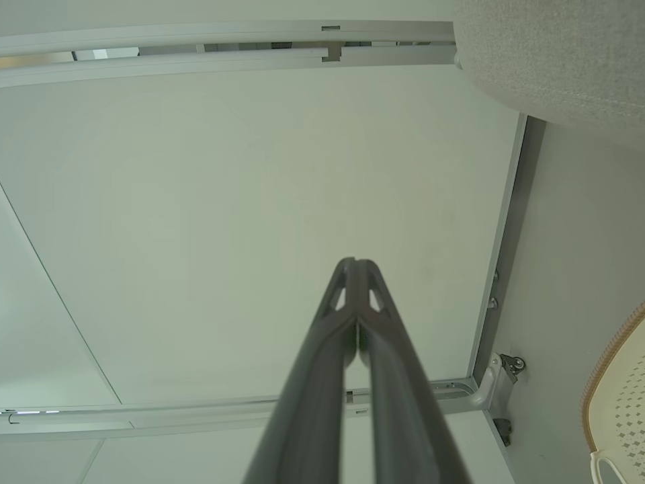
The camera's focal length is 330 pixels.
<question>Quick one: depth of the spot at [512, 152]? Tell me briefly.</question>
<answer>I'd estimate 71.7cm.</answer>
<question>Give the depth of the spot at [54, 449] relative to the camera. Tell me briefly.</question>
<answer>Around 99.6cm.</answer>
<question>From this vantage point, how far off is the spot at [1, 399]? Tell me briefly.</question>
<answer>Roughly 110.0cm from the viewpoint.</answer>
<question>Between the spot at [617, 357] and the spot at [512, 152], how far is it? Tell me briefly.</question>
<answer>Around 48.6cm.</answer>
